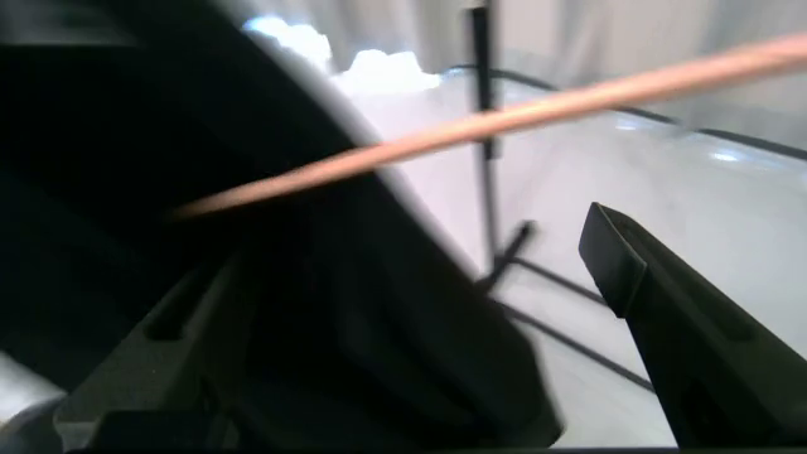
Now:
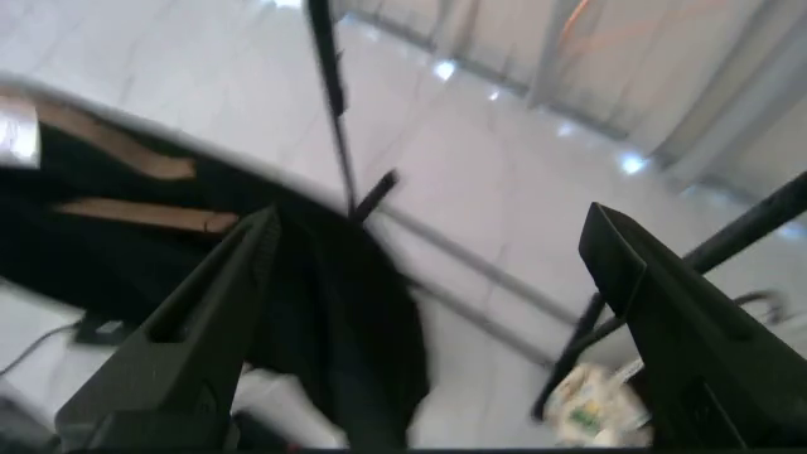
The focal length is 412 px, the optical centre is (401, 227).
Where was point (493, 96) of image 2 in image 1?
[629, 128]
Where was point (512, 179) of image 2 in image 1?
[674, 219]
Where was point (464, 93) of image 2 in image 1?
[597, 130]
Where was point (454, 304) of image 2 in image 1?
[631, 376]
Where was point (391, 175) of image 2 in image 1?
[528, 225]
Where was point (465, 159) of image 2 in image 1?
[610, 201]
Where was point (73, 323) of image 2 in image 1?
hidden
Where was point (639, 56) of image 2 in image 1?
out of view
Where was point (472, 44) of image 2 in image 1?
[597, 76]
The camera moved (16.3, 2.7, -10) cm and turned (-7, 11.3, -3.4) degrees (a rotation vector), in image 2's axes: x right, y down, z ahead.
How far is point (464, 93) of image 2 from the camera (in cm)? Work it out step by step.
Same point in image 1: (597, 130)
Lens distortion: small
Without the rotation = (597, 130) rotated by (7, -11.3, 3.4) degrees = (516, 93)
Parallax in x = 516 - 464 = 52 px
Pixels from centre = 516 - 401 = 115 px
Depth = (focal length * move right - pixels from centre * move ahead) / parallax = (412 * 16.3 - 115 * (-10)) / 52 = (6715.6 - (-1150)) / 52 = 7865.6 / 52 = 151.3 cm
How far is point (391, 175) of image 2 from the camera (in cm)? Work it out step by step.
Same point in image 1: (528, 225)
Lens distortion: small
Without the rotation = (528, 225) rotated by (7, -11.3, 3.4) degrees = (445, 180)
Parallax in x = 445 - 391 = 54 px
Pixels from centre = 445 - 401 = 44 px
Depth = (focal length * move right - pixels from centre * move ahead) / parallax = (412 * 16.3 - 44 * (-10)) / 54 = (6715.6 - (-440)) / 54 = 7155.6 / 54 = 132.5 cm
